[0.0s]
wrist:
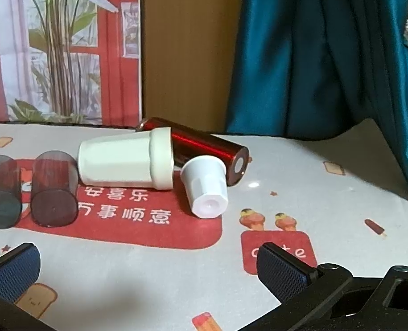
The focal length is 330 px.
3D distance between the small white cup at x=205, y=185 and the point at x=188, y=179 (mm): 32
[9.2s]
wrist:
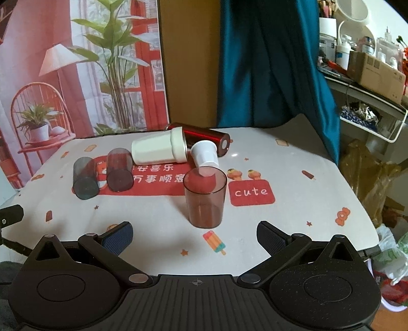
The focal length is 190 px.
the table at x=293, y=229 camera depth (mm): 306
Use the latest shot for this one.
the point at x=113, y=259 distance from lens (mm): 67
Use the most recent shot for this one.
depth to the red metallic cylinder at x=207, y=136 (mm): 480
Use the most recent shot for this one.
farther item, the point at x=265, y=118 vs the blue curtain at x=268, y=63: point at x=265, y=118
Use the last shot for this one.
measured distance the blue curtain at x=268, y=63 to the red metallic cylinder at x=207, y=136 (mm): 282
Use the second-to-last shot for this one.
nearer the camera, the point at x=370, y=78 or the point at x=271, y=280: point at x=271, y=280
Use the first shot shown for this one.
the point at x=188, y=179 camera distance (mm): 445
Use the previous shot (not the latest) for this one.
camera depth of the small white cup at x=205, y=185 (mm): 424
